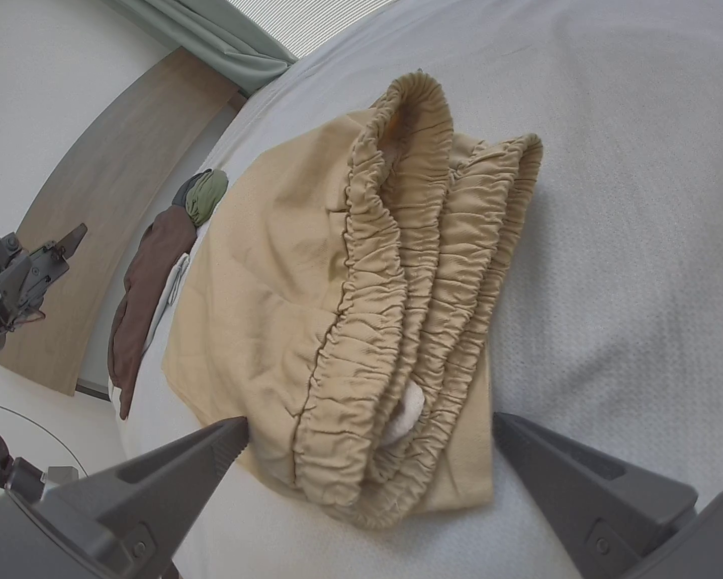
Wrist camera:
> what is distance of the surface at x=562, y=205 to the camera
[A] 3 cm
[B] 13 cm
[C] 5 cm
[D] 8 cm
D
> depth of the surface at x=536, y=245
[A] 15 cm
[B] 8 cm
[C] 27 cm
B
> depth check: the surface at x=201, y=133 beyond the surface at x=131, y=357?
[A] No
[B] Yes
B
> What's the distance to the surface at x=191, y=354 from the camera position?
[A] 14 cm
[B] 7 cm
A
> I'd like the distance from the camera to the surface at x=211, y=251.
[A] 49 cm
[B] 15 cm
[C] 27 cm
B
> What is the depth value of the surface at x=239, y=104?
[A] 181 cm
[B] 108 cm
B
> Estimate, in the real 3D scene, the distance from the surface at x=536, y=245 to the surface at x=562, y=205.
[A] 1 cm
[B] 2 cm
B
